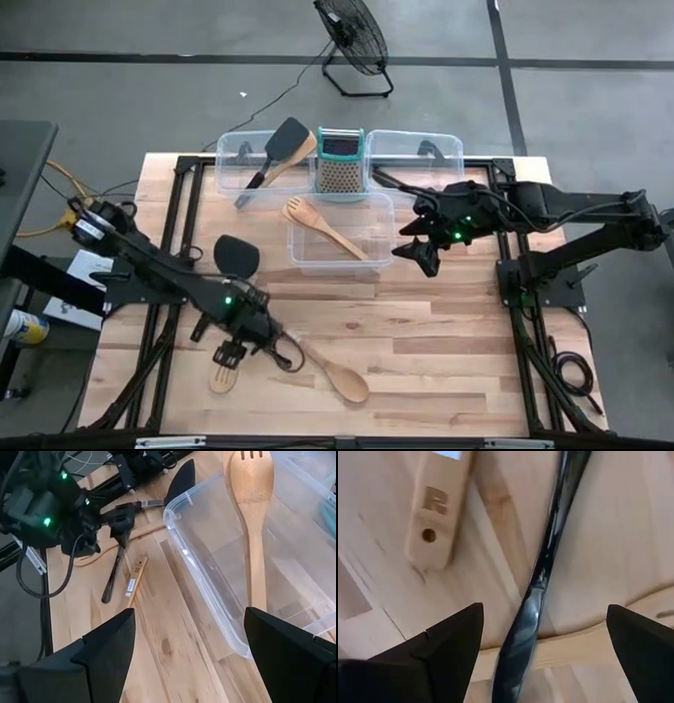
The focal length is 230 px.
the black utensil at (538, 584) z-depth (centimeters):
14
